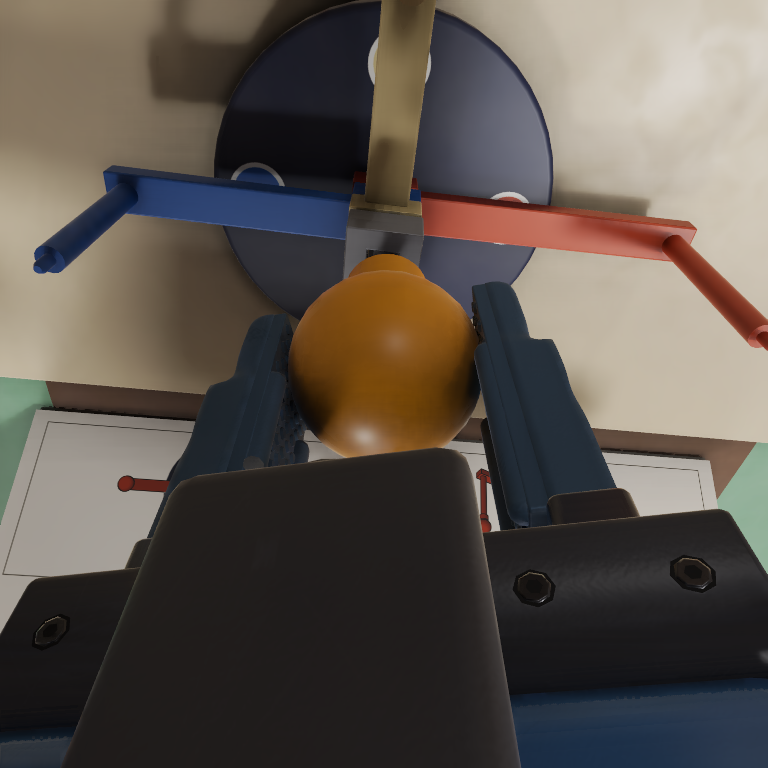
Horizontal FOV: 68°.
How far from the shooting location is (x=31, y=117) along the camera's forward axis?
23.7 cm

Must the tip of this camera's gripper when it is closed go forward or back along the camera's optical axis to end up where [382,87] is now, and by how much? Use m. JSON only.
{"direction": "forward", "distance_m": 0.023}

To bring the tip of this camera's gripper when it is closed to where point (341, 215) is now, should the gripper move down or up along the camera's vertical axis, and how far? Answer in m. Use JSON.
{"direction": "up", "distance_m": 0.054}

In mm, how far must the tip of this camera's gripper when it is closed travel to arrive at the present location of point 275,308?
149

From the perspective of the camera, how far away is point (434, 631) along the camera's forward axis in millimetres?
41

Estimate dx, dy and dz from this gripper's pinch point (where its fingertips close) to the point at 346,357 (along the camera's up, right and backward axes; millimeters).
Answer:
(-6, -9, 35)

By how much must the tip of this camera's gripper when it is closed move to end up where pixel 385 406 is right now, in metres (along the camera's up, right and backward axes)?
(-0.017, 0.000, 0.035)

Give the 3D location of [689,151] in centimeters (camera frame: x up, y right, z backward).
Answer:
(10.1, 13.2, -24.5)

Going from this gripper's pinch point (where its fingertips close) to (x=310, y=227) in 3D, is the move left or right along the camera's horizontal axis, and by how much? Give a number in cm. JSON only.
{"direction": "left", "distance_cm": 3.0}

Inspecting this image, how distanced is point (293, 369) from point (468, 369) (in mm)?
41

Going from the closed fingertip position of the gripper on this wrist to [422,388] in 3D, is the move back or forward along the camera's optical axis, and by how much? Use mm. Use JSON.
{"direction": "back", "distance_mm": 35}

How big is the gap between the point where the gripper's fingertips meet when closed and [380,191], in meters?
0.071

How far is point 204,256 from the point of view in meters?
0.275

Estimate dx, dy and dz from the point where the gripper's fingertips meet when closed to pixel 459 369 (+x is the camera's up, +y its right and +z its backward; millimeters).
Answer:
(-9, 16, 30)

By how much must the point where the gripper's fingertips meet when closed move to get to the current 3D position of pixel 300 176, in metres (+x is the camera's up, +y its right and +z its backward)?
(0.074, -0.035, -0.076)

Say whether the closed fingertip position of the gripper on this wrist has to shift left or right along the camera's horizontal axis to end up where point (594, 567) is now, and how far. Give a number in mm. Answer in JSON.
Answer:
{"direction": "right", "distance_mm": 24}

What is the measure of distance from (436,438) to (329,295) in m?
0.042

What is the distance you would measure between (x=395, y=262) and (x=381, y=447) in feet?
0.206

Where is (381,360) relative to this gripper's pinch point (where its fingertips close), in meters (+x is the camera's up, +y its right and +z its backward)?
(-0.007, -0.001, 0.037)

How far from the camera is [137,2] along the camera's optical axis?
21.3cm
